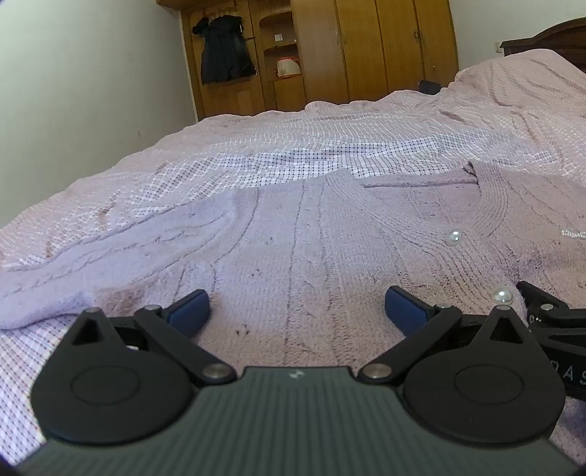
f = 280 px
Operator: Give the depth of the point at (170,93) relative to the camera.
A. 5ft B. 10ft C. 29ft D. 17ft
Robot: B
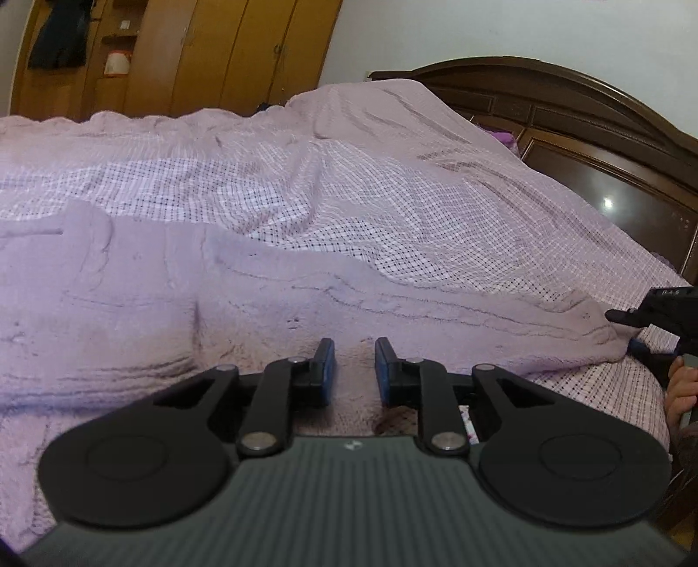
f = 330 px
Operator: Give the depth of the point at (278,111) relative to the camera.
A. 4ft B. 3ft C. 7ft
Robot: A
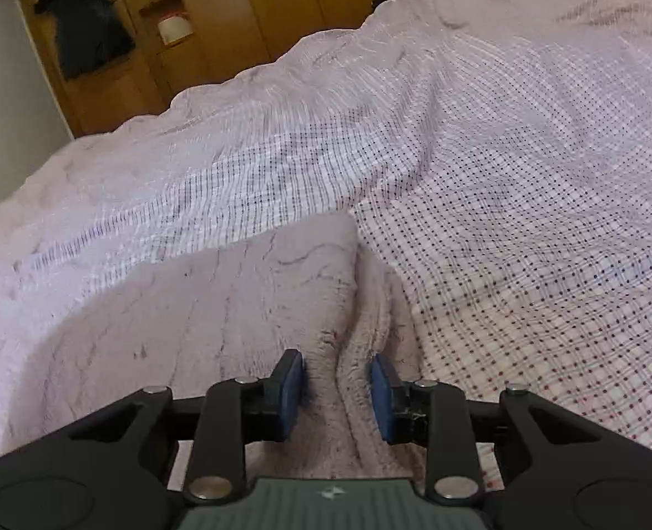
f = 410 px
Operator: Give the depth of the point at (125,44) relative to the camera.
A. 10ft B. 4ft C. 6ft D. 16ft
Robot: A
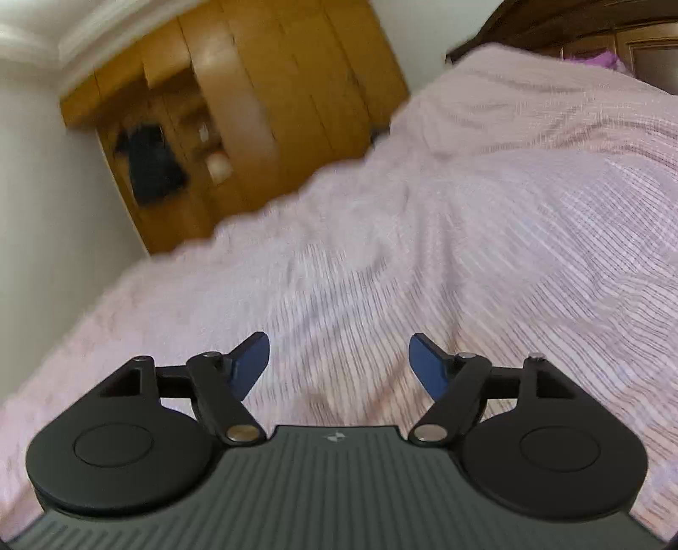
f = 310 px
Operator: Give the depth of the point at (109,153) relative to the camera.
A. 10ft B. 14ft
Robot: A
